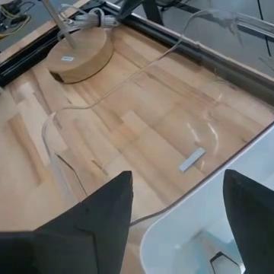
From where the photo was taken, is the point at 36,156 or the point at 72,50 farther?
the point at 72,50

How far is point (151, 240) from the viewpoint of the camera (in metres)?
0.19

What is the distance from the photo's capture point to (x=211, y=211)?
228 mm

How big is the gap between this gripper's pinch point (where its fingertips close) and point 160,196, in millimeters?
195

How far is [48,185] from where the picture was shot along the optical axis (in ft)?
1.22

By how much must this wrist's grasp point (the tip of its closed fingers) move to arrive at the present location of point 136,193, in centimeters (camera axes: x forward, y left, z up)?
(20.1, 1.9, -5.2)

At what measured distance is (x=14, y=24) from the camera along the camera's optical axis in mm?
3426

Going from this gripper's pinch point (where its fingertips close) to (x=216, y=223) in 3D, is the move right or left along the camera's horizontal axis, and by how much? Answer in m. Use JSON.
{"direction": "right", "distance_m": 0.062}

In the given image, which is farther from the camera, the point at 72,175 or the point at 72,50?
the point at 72,50

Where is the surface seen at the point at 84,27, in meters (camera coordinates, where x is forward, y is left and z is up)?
(0.525, 0.109, 0.227)

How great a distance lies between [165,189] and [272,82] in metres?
0.19

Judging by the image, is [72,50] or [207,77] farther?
[72,50]

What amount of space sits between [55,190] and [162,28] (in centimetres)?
35.3

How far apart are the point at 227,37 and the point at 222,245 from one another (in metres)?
0.25

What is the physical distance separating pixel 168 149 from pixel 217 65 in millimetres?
154

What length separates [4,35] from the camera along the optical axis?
3287 mm

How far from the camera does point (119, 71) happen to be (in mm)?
473

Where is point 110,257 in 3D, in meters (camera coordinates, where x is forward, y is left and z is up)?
(0.073, 0.008, -0.035)

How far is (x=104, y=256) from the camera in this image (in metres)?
0.07

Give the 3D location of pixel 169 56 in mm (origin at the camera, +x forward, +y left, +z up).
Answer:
(445, -59, 145)

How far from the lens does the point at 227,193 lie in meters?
0.10

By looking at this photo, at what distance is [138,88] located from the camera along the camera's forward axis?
42.4 cm

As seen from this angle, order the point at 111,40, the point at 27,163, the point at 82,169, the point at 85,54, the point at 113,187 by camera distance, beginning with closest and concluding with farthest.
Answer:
the point at 113,187 < the point at 82,169 < the point at 27,163 < the point at 85,54 < the point at 111,40

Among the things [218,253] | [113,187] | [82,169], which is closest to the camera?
[113,187]

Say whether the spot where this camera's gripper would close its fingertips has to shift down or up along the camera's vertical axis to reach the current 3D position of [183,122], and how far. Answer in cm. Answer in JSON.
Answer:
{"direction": "up", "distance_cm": 4.0}

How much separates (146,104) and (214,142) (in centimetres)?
13.3

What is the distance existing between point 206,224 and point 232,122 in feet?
0.47
